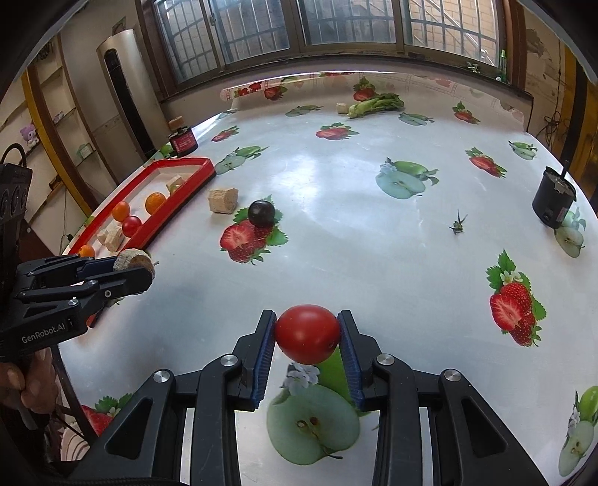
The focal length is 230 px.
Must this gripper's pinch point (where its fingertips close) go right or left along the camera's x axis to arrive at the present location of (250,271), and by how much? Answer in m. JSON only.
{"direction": "left", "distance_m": 0.049}

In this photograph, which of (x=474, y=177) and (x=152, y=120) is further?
(x=152, y=120)

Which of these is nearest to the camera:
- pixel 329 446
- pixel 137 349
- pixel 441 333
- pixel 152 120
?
pixel 329 446

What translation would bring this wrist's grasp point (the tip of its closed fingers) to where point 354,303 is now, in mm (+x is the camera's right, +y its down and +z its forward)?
(36, -2, 36)

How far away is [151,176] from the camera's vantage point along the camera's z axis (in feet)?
1.255

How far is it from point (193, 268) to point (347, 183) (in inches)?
7.60

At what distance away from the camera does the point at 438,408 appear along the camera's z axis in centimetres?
5.9

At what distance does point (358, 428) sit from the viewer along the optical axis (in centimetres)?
11.1

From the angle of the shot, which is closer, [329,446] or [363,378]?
[363,378]

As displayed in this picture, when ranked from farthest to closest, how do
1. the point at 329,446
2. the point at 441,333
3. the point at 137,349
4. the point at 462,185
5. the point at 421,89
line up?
the point at 421,89
the point at 462,185
the point at 137,349
the point at 441,333
the point at 329,446

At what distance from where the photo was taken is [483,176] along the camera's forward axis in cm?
23.8

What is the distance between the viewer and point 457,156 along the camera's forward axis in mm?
273

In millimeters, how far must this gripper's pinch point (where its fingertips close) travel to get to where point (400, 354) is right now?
69

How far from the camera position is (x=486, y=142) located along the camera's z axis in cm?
30.5

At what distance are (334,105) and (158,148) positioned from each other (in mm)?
1799

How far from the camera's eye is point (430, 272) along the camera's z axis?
16.9cm

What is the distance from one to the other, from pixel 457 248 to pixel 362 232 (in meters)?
0.093

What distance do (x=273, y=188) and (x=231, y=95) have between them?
0.473m

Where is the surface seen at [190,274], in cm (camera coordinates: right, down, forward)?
(-11.3, 1.7, 20.7)

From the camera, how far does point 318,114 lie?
0.442 m

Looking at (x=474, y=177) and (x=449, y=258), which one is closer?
(x=449, y=258)

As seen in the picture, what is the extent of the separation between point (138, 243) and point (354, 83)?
600 mm

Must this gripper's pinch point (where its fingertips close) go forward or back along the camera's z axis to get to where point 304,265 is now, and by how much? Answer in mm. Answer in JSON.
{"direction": "forward", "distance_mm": 64}

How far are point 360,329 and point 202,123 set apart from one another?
661mm

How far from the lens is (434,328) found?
14.1cm

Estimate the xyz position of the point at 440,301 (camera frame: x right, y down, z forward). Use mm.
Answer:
(104, 33, 152)

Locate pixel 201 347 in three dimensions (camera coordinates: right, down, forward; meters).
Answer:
(-0.082, 0.071, 0.159)
